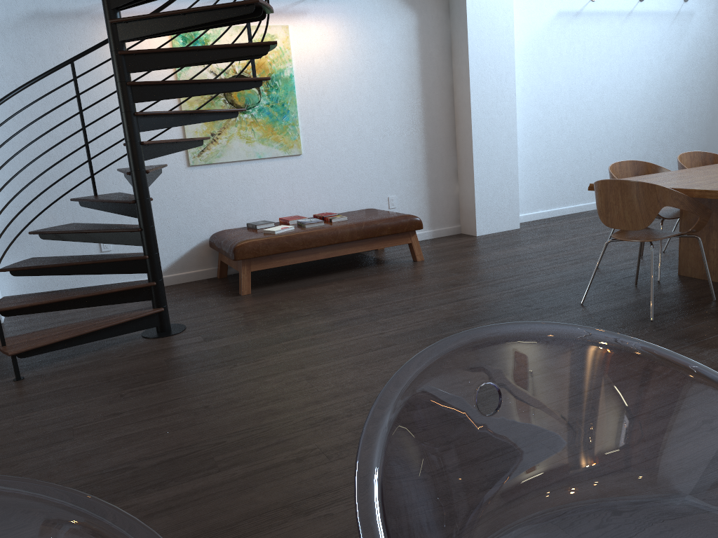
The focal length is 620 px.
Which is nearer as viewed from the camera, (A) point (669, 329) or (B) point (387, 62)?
(A) point (669, 329)

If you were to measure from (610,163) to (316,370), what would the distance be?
6.01m

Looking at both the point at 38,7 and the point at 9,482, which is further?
the point at 38,7

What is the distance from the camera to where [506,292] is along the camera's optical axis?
179 inches

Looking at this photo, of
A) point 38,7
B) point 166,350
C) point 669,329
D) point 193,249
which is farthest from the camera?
point 193,249

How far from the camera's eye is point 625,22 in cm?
765

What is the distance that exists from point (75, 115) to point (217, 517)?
12.0ft

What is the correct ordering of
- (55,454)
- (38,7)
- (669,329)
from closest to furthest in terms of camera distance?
(55,454), (669,329), (38,7)

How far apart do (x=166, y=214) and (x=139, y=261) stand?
1534 millimetres

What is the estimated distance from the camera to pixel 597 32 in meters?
7.48

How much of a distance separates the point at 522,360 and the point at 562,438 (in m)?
0.11

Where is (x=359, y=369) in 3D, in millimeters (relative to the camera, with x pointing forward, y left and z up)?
(3347, -2, -542)

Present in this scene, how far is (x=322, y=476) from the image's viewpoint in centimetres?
234

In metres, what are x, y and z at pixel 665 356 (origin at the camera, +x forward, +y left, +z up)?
(0.76, -0.37, -0.11)

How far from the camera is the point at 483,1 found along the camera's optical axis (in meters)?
6.38

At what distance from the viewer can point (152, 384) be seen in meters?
3.40

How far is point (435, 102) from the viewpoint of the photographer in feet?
21.9

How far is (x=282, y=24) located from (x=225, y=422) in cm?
421

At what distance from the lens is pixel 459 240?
21.9 feet

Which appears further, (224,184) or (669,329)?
(224,184)

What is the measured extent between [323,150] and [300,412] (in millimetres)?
3789

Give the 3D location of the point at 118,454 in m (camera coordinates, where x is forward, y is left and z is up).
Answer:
(2.64, 1.02, -0.79)

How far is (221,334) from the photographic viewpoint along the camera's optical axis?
416 cm
